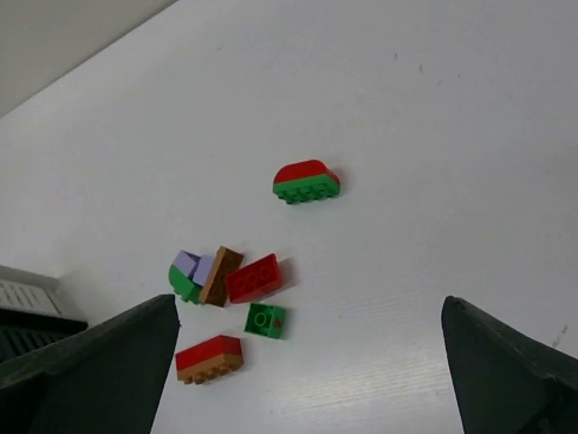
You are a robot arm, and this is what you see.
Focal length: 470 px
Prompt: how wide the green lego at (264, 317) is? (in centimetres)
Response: roughly 3.8 centimetres

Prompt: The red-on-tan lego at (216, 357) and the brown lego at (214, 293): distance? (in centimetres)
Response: roughly 7.1 centimetres

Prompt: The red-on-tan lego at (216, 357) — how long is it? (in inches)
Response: roughly 2.8 inches

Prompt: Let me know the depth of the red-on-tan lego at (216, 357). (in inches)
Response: roughly 18.3 inches

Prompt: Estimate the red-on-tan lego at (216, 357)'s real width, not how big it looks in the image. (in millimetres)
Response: roughly 37 millimetres

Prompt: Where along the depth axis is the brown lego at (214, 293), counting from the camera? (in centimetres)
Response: roughly 50.0 centimetres

